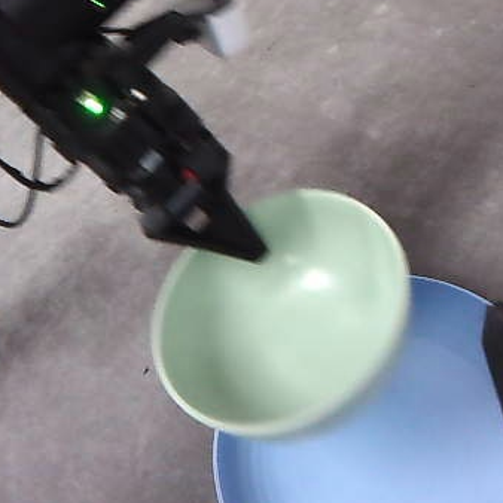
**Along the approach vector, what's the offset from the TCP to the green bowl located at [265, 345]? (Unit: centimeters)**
21.8 centimeters

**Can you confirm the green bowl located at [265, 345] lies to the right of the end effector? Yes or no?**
Yes

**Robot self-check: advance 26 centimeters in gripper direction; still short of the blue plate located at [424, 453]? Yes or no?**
No

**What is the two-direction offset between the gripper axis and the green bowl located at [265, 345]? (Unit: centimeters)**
1.6 centimeters to the right; 16.5 centimeters down

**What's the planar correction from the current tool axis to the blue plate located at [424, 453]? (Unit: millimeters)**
105 millimeters to the right; 217 millimeters down

